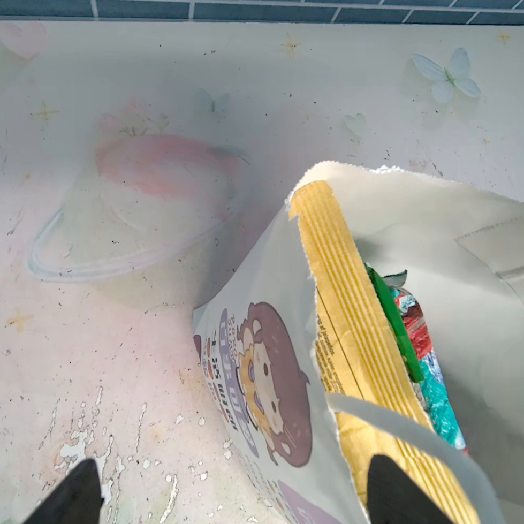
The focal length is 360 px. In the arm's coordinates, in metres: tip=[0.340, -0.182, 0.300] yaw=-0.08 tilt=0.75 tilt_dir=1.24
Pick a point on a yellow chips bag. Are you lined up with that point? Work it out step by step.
Yellow chips bag: pixel (354, 314)
Where the gripper would land if lowered straight down: (164, 393)
Gap right in the picture ≈ 0.058 m
Gap up in the picture ≈ 0.043 m
Picture right, in the arm's axes = (cos(yaw), sin(yaw)) = (cos(-0.08), sin(-0.08)) = (0.997, -0.080)
Picture up, in the arm's axes = (-sin(yaw), cos(yaw)) = (0.080, 0.997)
Move = gap right · picture right + gap up · picture up = 0.058 · (0.997, -0.080) + 0.043 · (0.080, 0.997) = (0.061, 0.038) m
Target = tip + move = (0.340, -0.182) + (0.061, 0.038) = (0.401, -0.144) m
Length of the move = √(0.061² + 0.038²) = 0.072 m
Lined up (within 0.02 m)? 0.072 ≥ 0.02, so no
